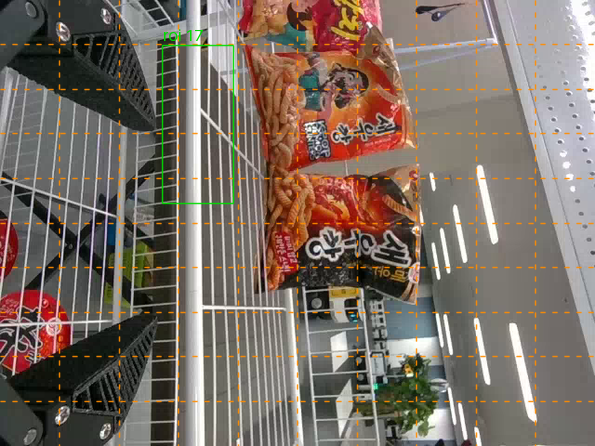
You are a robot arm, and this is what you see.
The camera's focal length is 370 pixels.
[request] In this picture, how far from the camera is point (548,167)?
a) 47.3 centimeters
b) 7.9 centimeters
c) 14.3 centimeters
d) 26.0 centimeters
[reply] a
